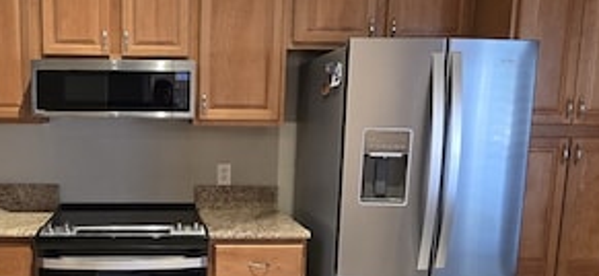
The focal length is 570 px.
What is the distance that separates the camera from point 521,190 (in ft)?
8.35

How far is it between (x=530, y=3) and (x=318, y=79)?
90 cm

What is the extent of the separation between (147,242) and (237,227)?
43 centimetres

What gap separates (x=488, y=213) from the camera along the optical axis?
2505 mm

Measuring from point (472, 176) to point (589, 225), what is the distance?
747 millimetres

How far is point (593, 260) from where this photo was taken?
2878 millimetres

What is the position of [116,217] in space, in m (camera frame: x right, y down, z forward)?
(-0.90, 0.39, 2.68)

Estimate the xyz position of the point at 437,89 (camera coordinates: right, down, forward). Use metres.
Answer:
(0.49, -0.17, 2.37)

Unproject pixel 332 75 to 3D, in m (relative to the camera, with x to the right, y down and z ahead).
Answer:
(0.11, -0.26, 2.52)

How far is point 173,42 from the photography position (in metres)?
2.69

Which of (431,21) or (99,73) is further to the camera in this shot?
(431,21)

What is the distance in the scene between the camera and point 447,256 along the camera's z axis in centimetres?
247

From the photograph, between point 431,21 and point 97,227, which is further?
point 431,21

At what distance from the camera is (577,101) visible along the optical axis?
9.23 ft

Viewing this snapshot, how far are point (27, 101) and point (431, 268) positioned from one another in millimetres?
1930

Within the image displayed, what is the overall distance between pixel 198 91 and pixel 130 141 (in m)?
0.51

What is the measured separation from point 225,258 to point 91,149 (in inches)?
39.1

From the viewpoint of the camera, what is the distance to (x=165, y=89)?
2536 millimetres

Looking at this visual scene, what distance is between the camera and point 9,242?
2.22 metres

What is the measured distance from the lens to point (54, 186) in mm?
2824
